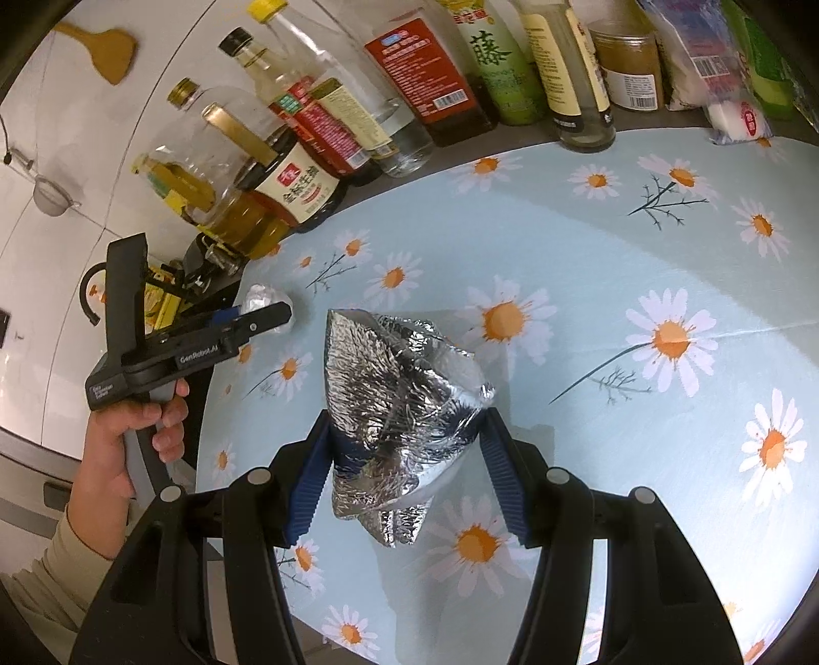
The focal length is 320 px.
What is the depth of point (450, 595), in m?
0.14
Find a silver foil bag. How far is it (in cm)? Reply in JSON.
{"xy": [408, 396], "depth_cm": 9.4}
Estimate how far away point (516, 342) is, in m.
0.18
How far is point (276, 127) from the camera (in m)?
0.30
